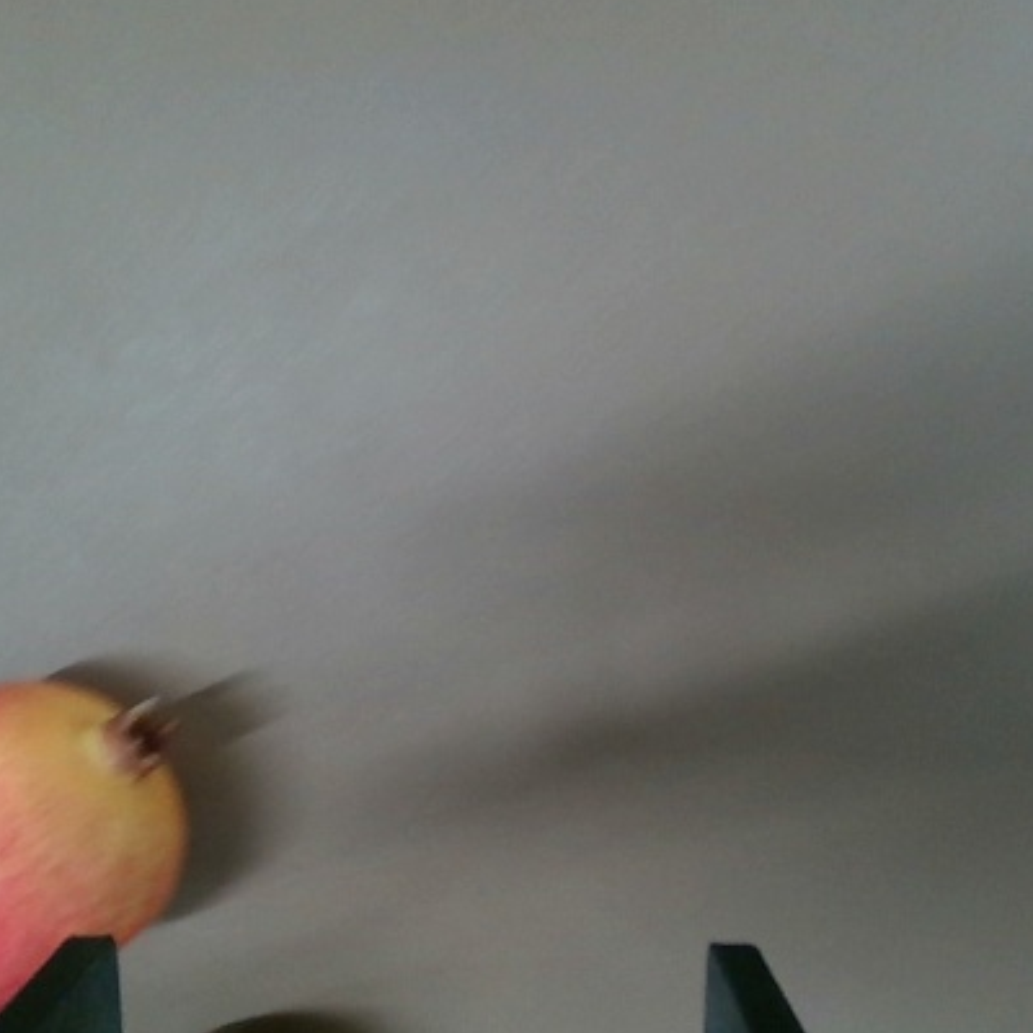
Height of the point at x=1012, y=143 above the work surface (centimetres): 0
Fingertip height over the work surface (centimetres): 10
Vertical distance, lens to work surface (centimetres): 25
